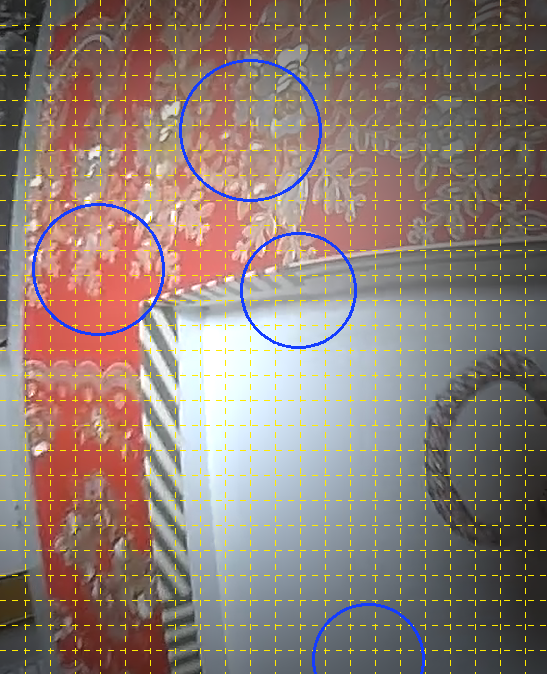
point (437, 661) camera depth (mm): 209
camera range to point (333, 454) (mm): 250
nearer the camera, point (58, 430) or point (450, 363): point (450, 363)
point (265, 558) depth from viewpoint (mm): 283
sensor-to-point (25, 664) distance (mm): 1033
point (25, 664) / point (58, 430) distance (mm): 823
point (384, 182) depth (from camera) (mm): 235
